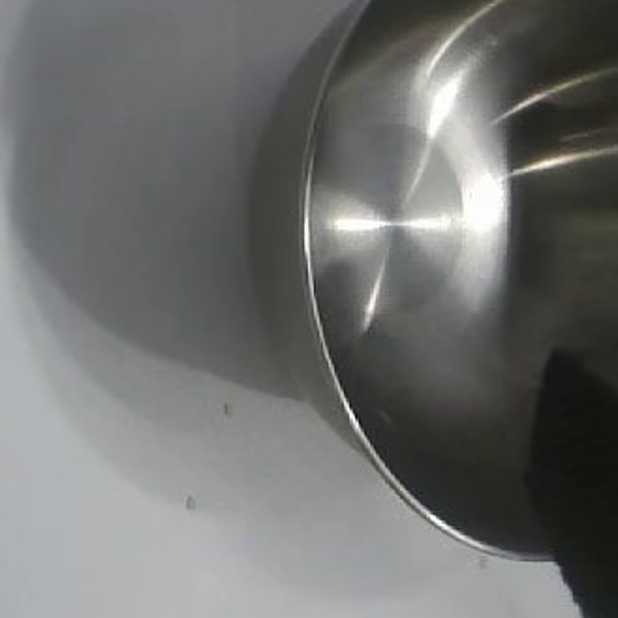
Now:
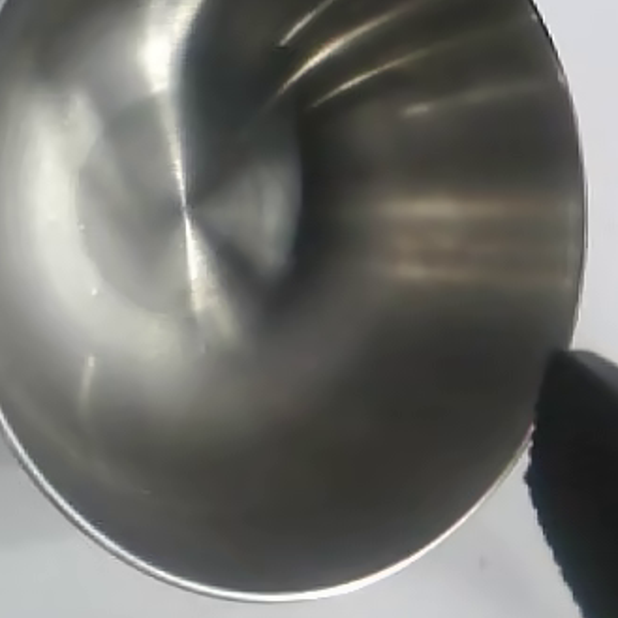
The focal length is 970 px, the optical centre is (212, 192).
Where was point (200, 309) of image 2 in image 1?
moved
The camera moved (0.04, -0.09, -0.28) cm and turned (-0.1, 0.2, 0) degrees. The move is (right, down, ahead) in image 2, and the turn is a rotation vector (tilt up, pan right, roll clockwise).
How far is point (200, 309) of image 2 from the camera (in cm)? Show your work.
Same point in image 1: it moved, so can't triangulate
Depth ≈ 33.6 cm
